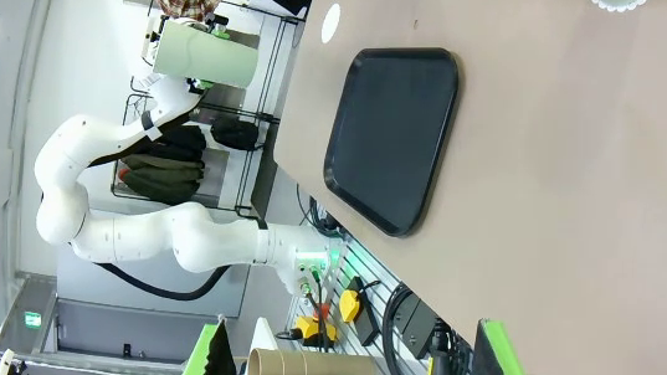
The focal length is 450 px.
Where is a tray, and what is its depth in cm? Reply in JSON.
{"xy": [391, 138], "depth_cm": 67.2}
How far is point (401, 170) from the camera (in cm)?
63.0
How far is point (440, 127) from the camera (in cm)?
54.4
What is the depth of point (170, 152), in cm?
393.9
